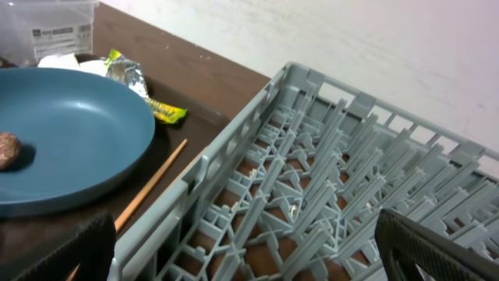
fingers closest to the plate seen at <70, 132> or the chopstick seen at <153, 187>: The chopstick
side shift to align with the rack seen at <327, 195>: Right: 2.9 inches
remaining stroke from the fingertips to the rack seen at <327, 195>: 4.7 inches
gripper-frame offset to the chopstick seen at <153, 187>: Left: 4.1 inches / down: 3.7 inches / forward: 6.2 inches
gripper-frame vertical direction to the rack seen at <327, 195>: Down
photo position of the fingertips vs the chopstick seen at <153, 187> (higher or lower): Lower
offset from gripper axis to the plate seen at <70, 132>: Left: 8.4 inches / down: 1.8 inches
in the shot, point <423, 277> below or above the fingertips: Below
